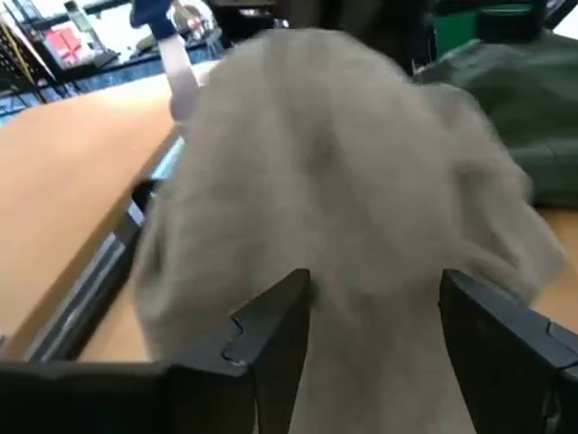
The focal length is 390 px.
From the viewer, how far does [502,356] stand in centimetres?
6.6

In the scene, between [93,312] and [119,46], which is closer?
[93,312]

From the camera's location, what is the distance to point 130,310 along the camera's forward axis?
494mm

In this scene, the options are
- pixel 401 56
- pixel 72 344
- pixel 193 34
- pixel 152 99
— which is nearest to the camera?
pixel 401 56

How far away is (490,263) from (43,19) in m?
3.33

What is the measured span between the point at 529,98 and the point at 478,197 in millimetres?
387

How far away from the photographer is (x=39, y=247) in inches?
24.97

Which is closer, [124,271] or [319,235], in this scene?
[319,235]

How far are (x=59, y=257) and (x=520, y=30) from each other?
2.050ft

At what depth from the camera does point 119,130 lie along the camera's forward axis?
36.85 inches

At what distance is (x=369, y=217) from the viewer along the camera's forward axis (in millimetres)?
116

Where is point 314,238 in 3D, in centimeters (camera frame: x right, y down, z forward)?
(0.8, 0.6, 11.8)

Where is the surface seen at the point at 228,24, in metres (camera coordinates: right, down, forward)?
(-0.037, -0.119, 0.248)

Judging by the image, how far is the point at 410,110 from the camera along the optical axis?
114mm

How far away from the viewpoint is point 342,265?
11.7cm

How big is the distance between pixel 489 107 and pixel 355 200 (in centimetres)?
41.3

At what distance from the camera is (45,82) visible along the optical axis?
2197 millimetres

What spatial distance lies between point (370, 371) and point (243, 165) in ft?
0.24

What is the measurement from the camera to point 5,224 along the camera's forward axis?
2.415ft

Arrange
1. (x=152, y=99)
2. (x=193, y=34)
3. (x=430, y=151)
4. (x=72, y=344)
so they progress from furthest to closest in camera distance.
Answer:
(x=193, y=34) > (x=152, y=99) > (x=72, y=344) > (x=430, y=151)

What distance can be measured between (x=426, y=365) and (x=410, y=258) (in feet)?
0.12

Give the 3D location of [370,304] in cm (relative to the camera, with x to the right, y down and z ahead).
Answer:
(2.5, 2.6, 11.6)

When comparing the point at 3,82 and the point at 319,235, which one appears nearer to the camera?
the point at 319,235
